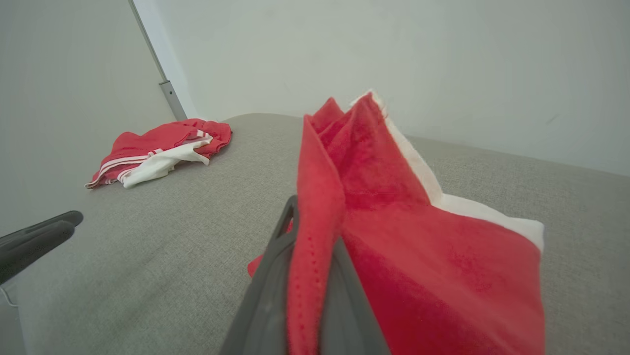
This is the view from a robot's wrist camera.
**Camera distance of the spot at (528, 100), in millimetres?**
356mm

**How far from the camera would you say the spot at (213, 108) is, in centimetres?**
91.9cm

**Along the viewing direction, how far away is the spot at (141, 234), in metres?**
0.254m

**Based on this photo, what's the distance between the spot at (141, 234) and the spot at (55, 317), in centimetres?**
9.8cm

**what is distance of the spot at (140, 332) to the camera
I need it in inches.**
6.9in

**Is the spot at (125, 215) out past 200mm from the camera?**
yes

